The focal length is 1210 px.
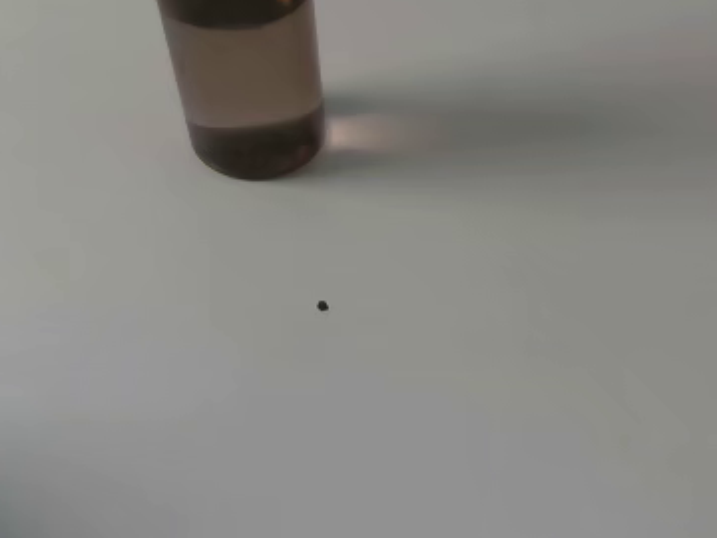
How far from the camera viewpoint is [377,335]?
46.4 centimetres

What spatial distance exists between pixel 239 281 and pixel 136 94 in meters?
0.14

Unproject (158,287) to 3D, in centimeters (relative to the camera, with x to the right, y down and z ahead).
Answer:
(-7.9, 0.8, 48.8)

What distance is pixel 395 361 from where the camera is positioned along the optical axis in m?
0.45

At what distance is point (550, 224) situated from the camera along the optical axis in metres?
0.51

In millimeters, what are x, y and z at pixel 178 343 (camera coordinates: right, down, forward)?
(-68, 28, 465)

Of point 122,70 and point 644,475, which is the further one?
point 122,70

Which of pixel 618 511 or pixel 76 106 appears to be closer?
pixel 618 511

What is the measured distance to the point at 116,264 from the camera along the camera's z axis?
1.639 ft

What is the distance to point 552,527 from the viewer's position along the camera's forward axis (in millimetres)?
400

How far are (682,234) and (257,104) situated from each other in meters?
0.18

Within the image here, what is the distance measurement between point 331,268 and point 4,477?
0.477ft

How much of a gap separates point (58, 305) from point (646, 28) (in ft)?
1.05

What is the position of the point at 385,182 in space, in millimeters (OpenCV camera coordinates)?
(12, -38, 529)

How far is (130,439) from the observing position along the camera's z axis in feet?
1.43

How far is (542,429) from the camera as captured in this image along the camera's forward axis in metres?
0.43

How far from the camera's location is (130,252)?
50.4cm

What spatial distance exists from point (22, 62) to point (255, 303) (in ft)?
0.69

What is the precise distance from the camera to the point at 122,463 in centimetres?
42.7

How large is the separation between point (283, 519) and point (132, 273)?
13.5cm
